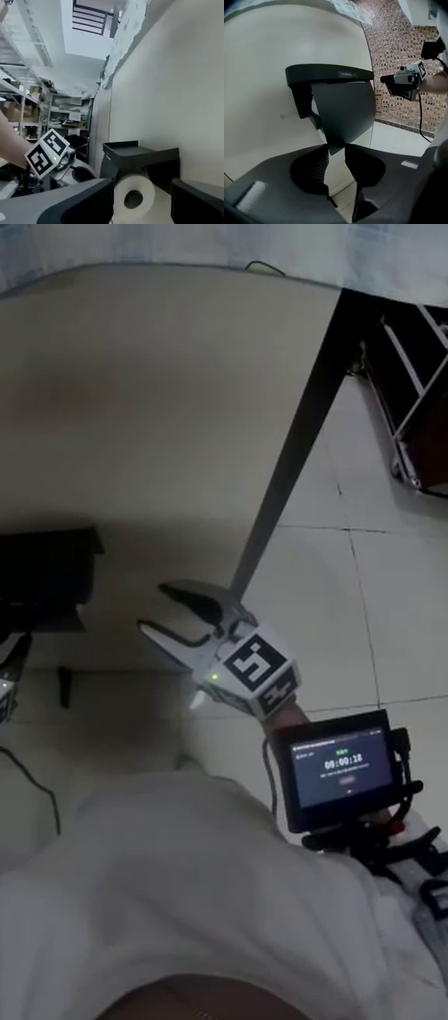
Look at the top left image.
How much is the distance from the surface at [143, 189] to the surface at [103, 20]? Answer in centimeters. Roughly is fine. 392cm
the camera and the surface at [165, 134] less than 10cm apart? nope
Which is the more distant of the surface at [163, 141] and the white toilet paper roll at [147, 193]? the surface at [163, 141]
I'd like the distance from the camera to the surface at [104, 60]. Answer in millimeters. 2794mm
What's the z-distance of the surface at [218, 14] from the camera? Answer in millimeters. 133mm
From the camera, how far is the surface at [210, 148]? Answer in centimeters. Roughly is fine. 14cm
